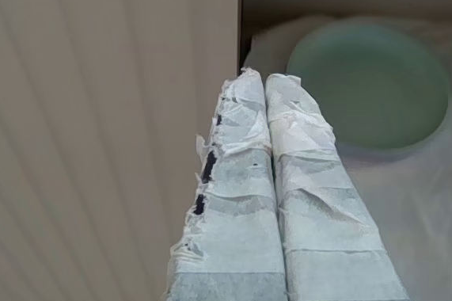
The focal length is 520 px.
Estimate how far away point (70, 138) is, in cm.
45.2
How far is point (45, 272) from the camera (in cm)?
68.6
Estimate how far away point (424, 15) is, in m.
0.772
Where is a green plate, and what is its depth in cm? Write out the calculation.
Position in the image: (373, 75)
Opposite edges: (333, 24), (419, 143)
Size in the image = sqrt((419 - 333)^2 + (143 - 24)^2) = 147 px
Actual size: about 18.8 cm
Depth = focal length * actual size / size in the image = 520 * 18.8 / 147 = 66.5 cm
